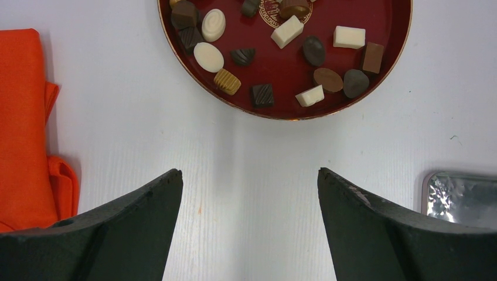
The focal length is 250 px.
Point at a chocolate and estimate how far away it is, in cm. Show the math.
Position in the image: (313, 47)
Opposite edges: (314, 36), (314, 65)
Size in the image = 65 - 36 = 29 px
Physical size ≈ 3.5 cm
Depth = focal length * physical size / size in the image = 250 * 3.5 / 29 = 30.2 cm
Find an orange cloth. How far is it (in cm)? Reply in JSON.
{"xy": [38, 181], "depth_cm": 26.8}
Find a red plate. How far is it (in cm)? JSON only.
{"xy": [280, 67], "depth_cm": 30.9}
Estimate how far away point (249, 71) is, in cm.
30.6
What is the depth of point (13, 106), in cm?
27.1
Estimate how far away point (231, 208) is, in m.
0.298
